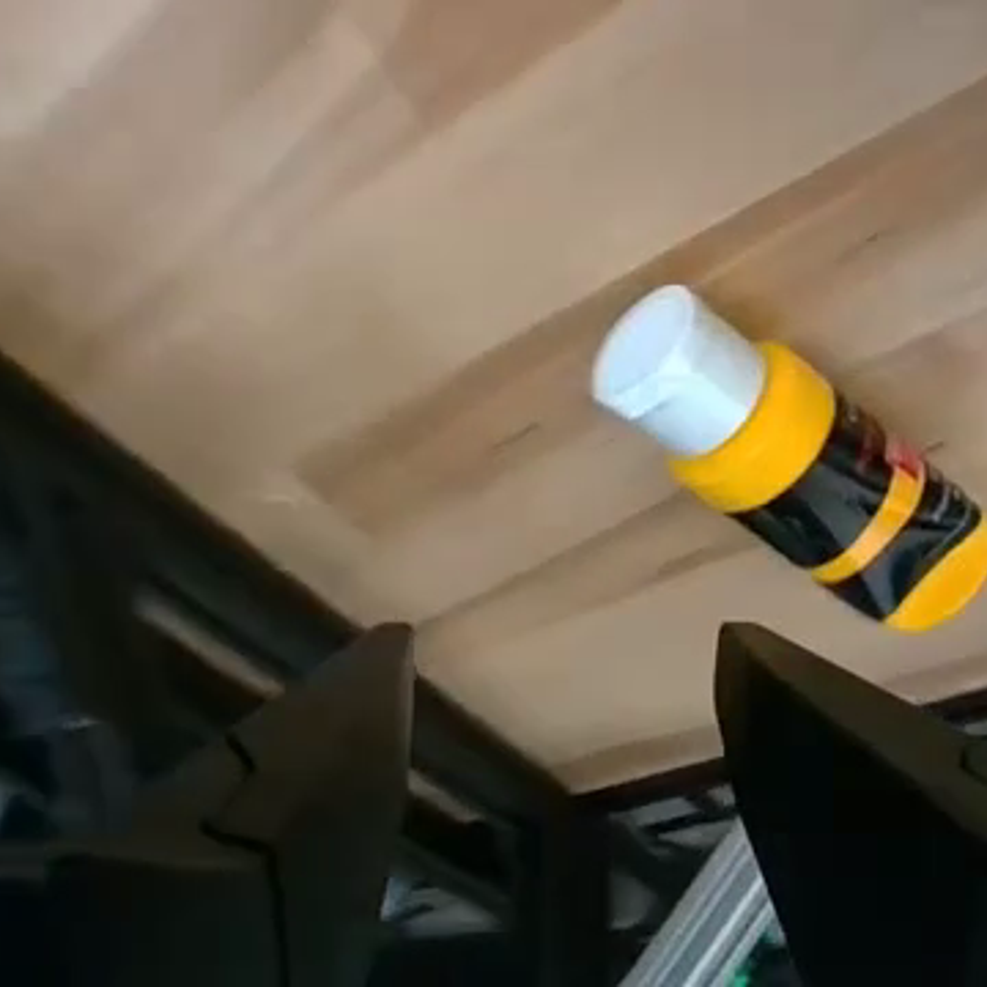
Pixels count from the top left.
**In gripper-forward terms, how far away is the paint bottle at (799, 467) from the tips in centimeters? No need to be exact.**
7 centimeters.

**how do i move the hand so it points straight at the paint bottle at (799, 467), left/right and up/down
Use centimeters. No need to be exact.**
Right 5 centimeters and up 0 centimeters.

